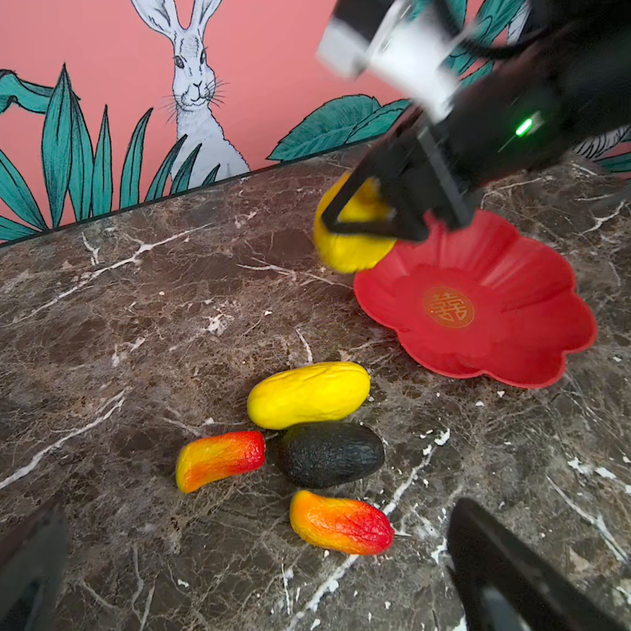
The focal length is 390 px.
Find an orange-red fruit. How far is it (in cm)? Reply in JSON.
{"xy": [226, 455], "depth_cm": 33.1}
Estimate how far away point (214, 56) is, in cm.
52.2
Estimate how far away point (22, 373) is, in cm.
41.9
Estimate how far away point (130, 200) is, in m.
0.602
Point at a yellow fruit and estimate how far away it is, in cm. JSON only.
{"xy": [314, 393], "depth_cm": 35.7}
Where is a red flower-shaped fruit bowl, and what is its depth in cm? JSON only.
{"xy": [479, 302], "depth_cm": 46.3}
